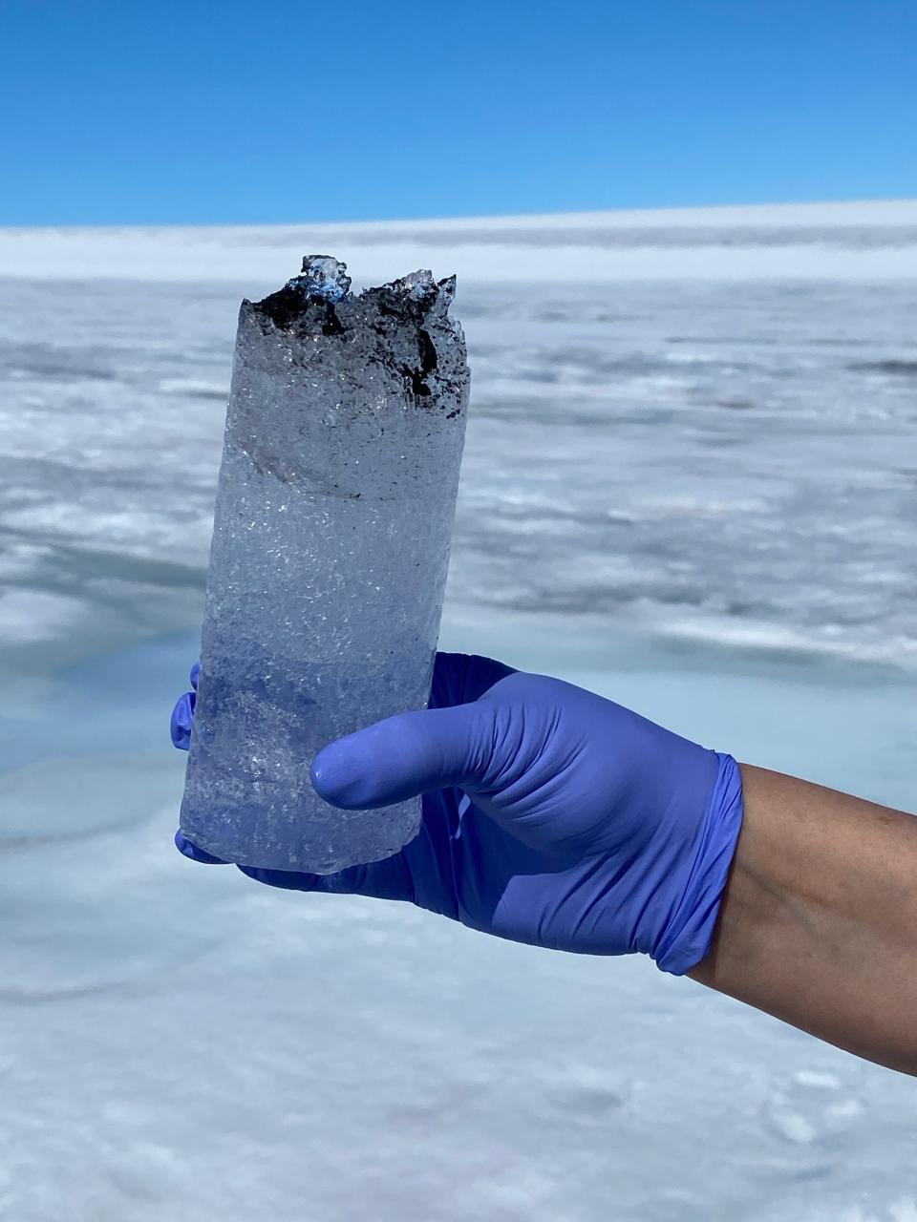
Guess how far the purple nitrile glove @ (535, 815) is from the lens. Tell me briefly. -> 63.0 cm from the camera.
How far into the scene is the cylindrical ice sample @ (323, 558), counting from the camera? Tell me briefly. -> The cylindrical ice sample @ (323, 558) sits about 56.7 cm away.
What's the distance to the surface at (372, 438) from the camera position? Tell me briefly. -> Looks like 56.2 cm.
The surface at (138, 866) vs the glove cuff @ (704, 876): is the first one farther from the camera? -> yes
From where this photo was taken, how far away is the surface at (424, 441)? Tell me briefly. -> The depth is 57.2 cm.
